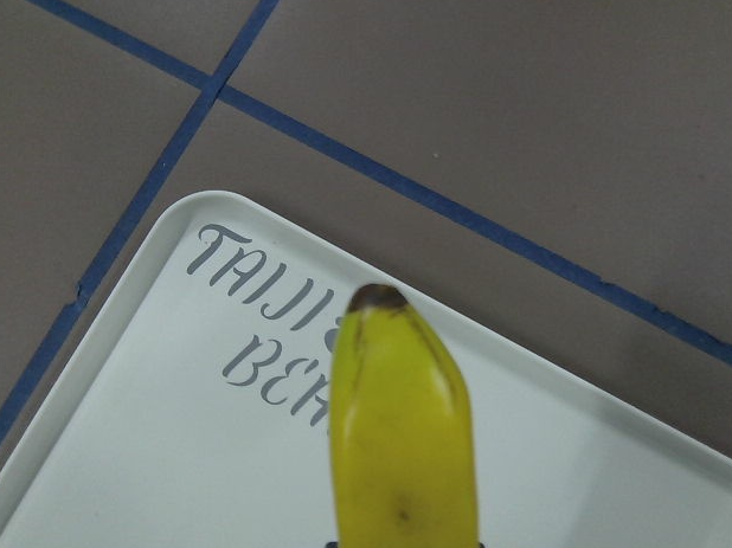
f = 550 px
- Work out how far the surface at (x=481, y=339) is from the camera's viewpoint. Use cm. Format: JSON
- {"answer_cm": 27.5}
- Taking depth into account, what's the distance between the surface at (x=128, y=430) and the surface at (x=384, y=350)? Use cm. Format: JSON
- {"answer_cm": 19.5}
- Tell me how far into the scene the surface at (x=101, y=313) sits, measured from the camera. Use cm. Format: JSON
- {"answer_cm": 27.1}
